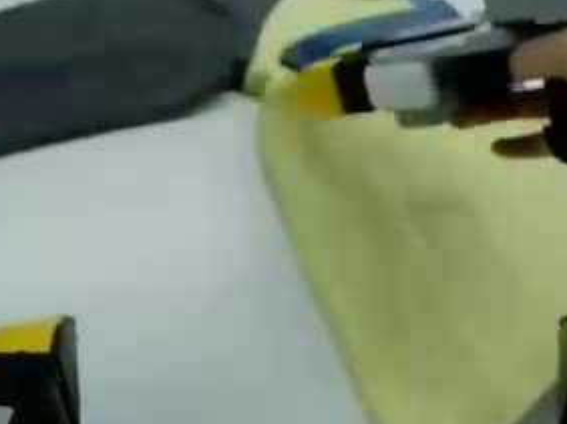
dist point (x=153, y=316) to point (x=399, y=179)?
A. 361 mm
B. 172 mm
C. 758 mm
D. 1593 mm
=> B
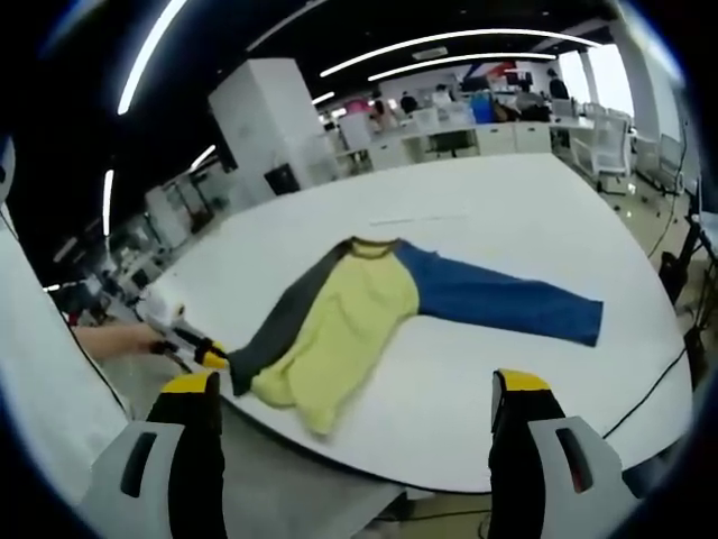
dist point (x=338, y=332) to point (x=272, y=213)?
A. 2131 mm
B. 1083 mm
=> B
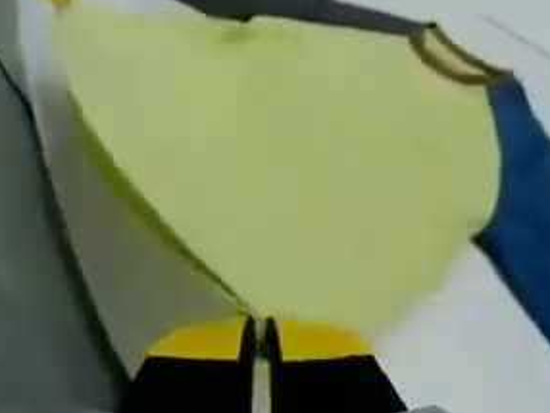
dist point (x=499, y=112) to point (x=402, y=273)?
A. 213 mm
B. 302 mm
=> A
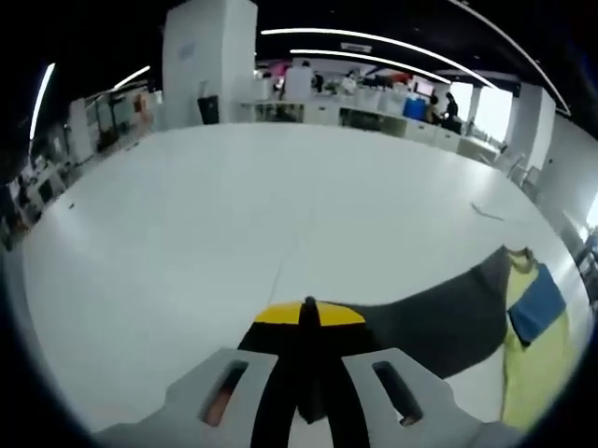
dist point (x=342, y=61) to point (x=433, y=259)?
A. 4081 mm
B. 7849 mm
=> B
